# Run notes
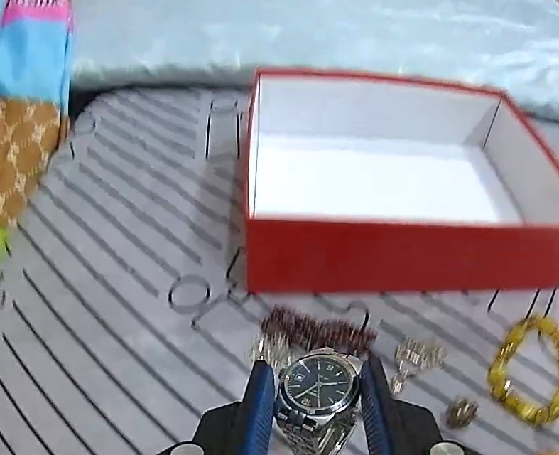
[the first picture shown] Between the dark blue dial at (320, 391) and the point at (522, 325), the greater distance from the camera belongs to the point at (522, 325).
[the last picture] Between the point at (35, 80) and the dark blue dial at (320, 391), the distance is 44.6 centimetres.
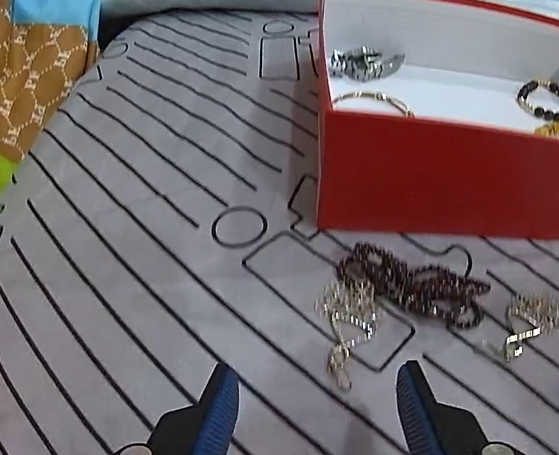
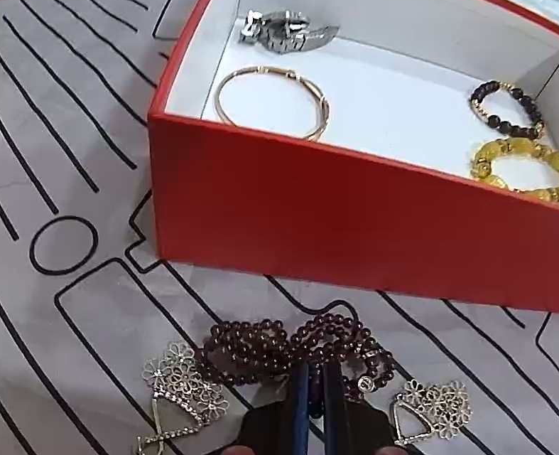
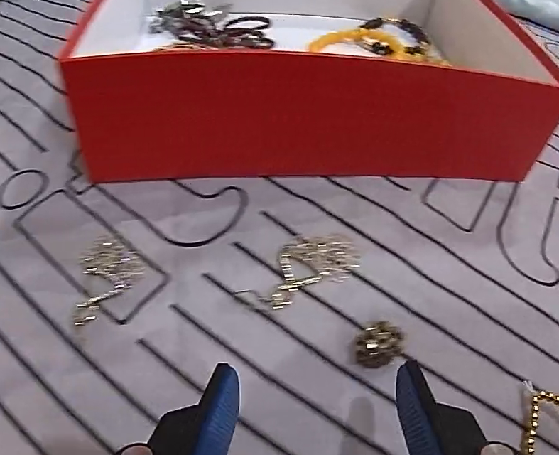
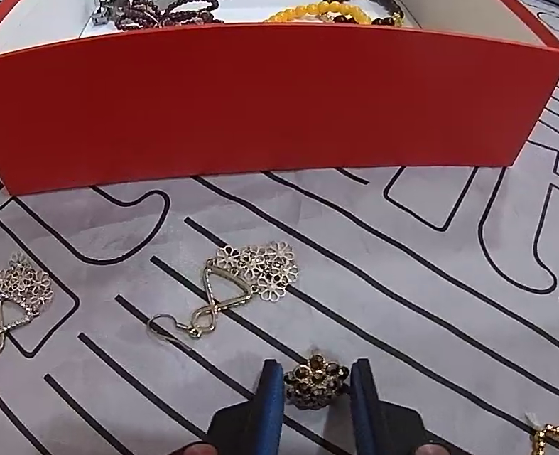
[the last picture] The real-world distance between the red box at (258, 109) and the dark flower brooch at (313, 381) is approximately 9.0 centimetres.
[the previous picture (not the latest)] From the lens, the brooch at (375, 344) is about 14.6 centimetres away.
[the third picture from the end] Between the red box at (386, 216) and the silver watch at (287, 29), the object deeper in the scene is the silver watch.
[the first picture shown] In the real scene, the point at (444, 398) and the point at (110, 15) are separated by 60.4 centimetres, point to point.
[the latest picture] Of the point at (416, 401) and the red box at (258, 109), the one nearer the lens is the point at (416, 401).
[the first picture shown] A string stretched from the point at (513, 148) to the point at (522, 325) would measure 17.0 centimetres.
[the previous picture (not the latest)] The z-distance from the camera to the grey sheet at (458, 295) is 17.3 centimetres.
